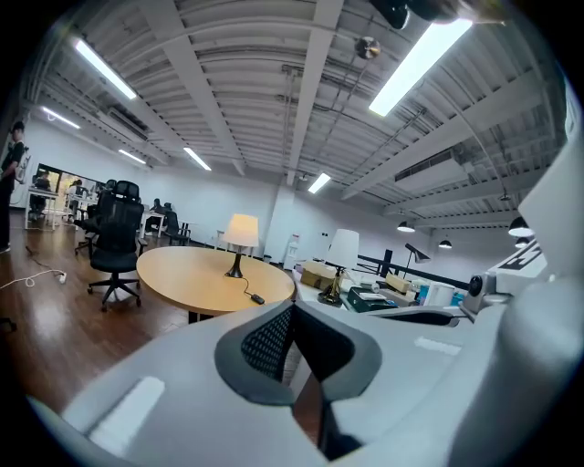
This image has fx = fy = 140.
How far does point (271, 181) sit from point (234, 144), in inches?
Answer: 69.6 inches.
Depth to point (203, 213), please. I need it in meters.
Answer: 4.179 meters.
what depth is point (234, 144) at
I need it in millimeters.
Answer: 3019 millimeters.
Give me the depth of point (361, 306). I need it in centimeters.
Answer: 56.1 centimeters.
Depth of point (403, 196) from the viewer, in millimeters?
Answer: 3543 millimeters.
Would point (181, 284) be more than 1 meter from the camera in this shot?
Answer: Nope.
